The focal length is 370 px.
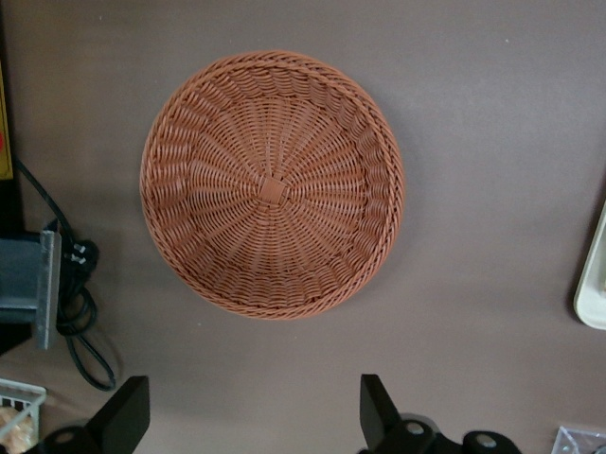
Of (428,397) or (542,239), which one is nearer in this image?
(542,239)

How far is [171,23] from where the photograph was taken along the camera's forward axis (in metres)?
0.423

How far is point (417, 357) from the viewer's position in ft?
1.580

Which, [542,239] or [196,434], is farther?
[196,434]

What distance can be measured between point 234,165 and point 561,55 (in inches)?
14.91

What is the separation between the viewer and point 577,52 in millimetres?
389

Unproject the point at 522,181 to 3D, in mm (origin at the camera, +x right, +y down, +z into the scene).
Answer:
(250, -59, 422)

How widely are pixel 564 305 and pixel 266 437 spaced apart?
1.437 ft

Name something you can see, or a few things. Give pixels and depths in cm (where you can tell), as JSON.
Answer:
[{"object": "round reddish-brown wicker basket", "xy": [272, 185], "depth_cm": 44.0}, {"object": "tray", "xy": [595, 293]}]

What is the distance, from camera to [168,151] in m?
0.416

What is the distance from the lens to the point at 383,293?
18.40 inches

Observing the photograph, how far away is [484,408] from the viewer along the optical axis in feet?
1.599

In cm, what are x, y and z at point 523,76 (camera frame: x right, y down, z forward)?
(23.8, -17.0, 39.8)

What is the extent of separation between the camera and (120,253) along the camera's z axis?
492 millimetres

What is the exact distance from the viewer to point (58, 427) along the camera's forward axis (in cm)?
56.9

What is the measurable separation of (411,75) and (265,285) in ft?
0.978

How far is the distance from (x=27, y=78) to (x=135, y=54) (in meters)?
0.145

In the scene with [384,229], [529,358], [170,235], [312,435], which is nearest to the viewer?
[384,229]
